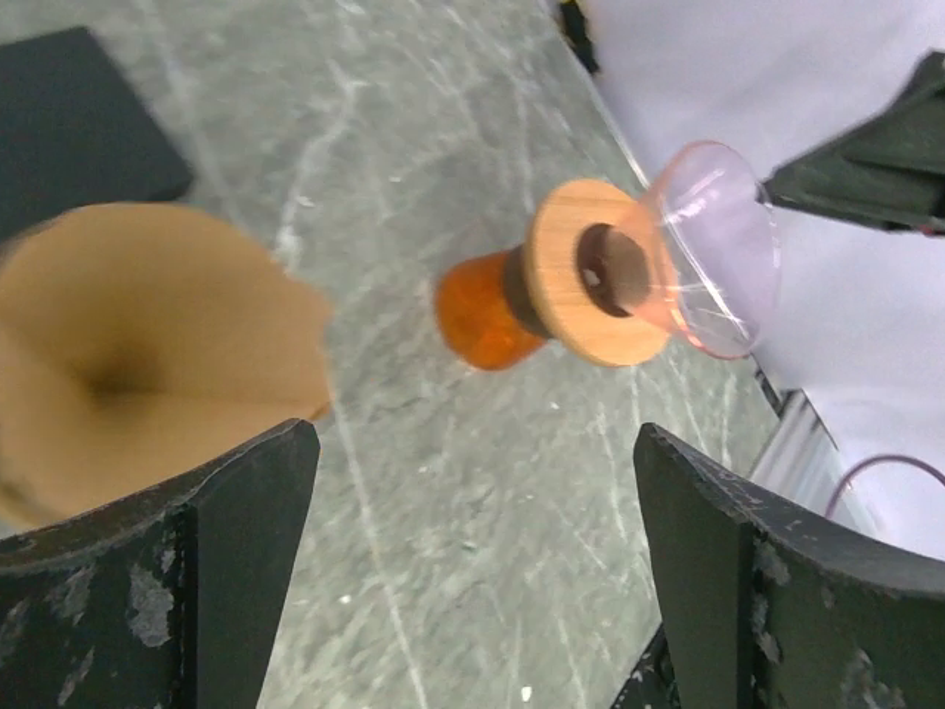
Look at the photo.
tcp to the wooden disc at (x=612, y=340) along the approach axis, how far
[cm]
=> 17.0 cm
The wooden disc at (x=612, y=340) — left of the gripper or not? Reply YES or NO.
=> NO
